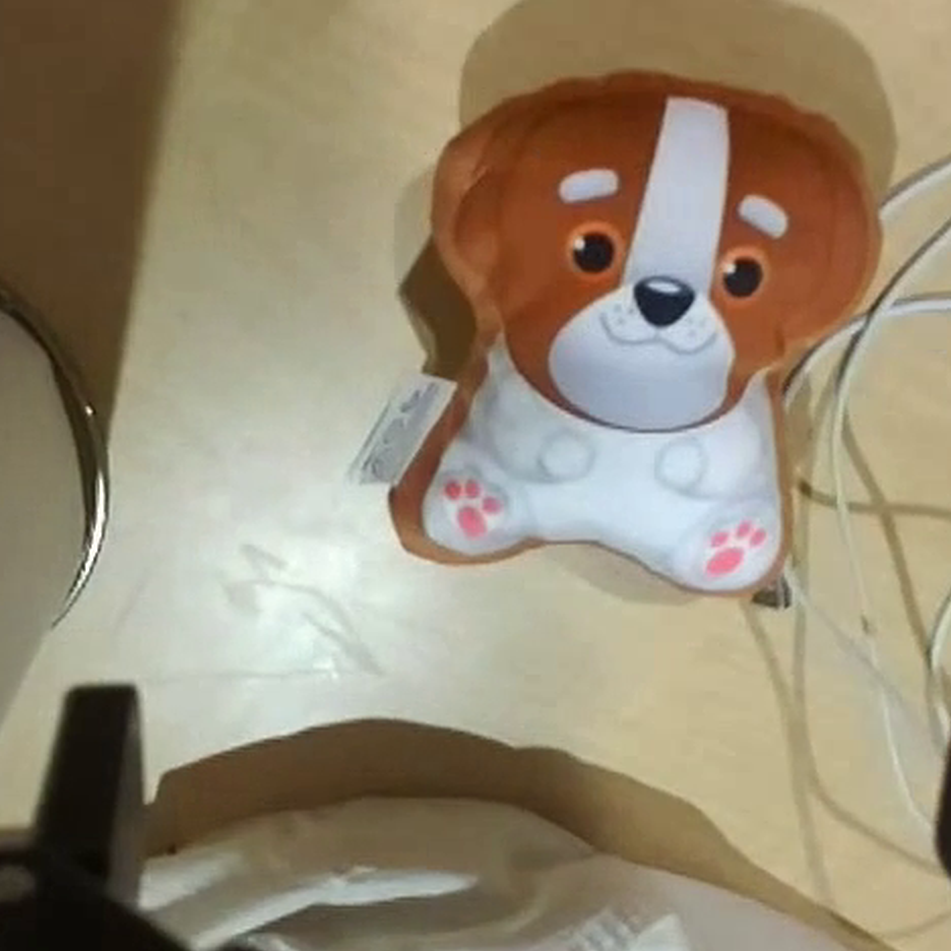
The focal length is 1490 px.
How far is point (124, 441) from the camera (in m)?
0.44
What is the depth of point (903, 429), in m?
0.41
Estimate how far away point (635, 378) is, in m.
0.35
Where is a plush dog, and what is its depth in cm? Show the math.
Location: (657, 220)
Edges: (611, 550), (675, 78)
Size in the image = sqrt((675 - 611)**2 + (550 - 78)**2) = 476 px
Real size ~ 11.3 cm
Distance = focal length * real size / size in the image = 1490 * 11.3 / 476 = 35.4 cm
